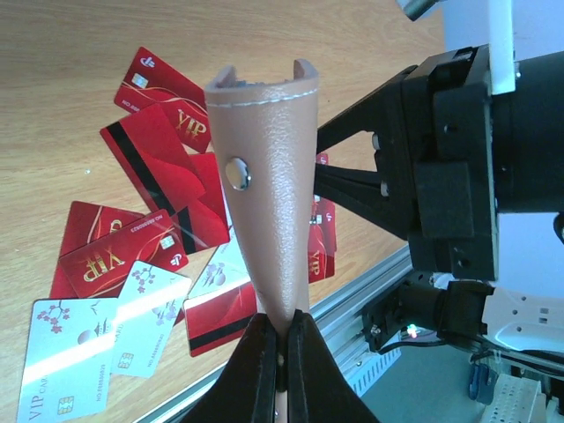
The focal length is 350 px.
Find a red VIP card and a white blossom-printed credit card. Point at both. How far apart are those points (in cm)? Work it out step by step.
Red VIP card: at (97, 269), depth: about 25.4 cm
White blossom-printed credit card: at (65, 381), depth: about 24.2 cm
Difference in the image plane: about 7.9 cm
Depth difference = 25.4 - 24.2 = 1.2 cm
Distance = sqrt(difference in the image plane^2 + depth difference^2) = sqrt(7.9^2 + 1.2^2) = 8.0 cm
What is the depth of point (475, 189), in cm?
10.0
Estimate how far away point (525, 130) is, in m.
0.106
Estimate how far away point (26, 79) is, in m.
0.224
